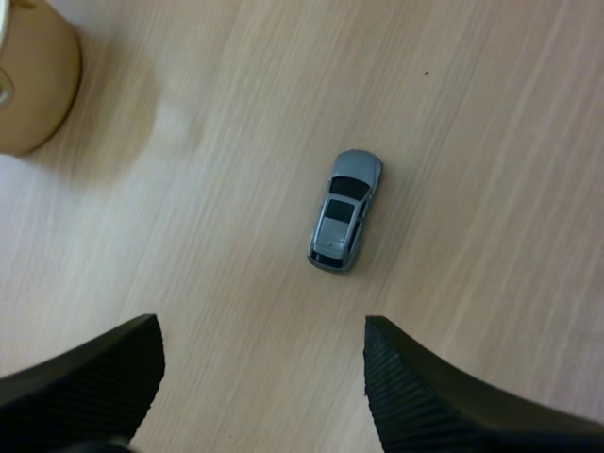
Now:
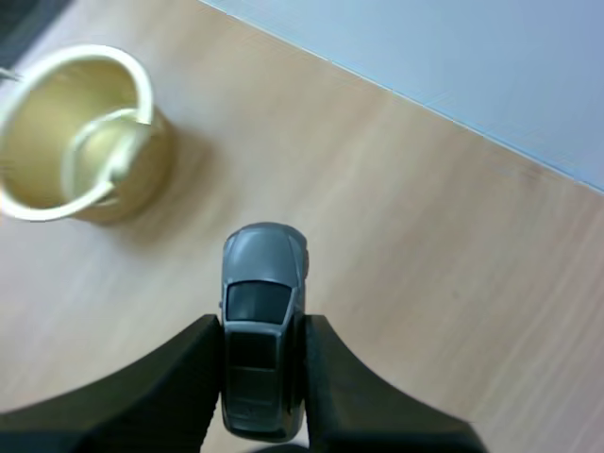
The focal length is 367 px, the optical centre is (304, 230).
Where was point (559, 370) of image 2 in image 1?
[587, 107]
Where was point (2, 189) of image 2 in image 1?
out of view
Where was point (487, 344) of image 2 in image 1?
[484, 112]
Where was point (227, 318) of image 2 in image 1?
on the gripper
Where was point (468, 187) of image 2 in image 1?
out of view
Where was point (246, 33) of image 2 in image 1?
out of view
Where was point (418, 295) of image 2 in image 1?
[383, 88]
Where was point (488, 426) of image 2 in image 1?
[508, 208]
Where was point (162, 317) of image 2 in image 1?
[110, 224]
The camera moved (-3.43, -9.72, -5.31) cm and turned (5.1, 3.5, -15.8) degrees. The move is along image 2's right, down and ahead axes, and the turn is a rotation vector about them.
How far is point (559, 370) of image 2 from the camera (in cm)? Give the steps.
In image 1: (587, 107)
Lens distortion: small
Corrected for the turn = (587, 107) rotated by (-5.1, -3.5, 15.8) degrees = (566, 220)
Parallax in y = 220 - 370 = -150 px
Pixels from centre = 220 - 230 = -10 px
Depth = (focal length * move down - pixels from centre * move ahead) / parallax = (367 * (-9.72) - (-10) * (-5.31)) / (-150) = (-3567.24 - 53.1) / (-150) = -3620.34 / (-150) = 24.1 cm
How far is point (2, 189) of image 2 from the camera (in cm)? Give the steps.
In image 1: out of view, so can't triangulate
Depth by eye ≈ 29.8 cm
